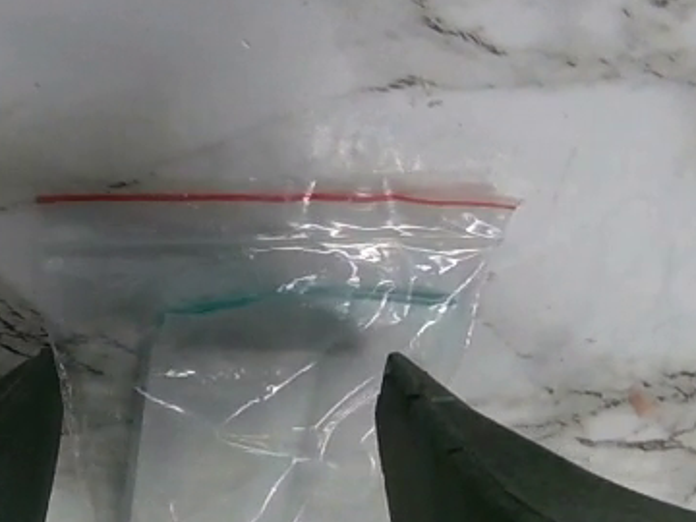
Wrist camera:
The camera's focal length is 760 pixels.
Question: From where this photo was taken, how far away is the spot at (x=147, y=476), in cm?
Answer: 16.6 cm

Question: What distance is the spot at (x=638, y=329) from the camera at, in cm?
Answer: 18.7 cm

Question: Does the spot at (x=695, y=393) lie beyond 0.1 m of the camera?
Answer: yep

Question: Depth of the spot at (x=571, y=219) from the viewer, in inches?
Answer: 6.5 in

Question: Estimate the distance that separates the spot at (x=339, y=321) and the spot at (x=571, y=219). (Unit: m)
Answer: 0.053 m

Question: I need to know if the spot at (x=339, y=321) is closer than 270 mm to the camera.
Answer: yep

